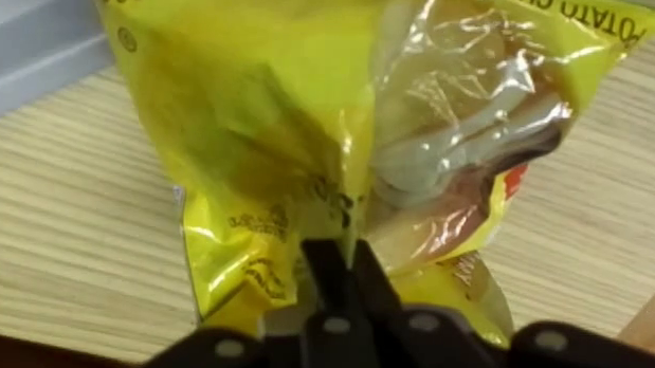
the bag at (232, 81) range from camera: 6.4 in
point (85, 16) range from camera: 8.9 in
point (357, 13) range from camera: 6.3 in
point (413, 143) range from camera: 6.6 in
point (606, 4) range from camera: 6.7 in
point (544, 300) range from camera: 13.6 in
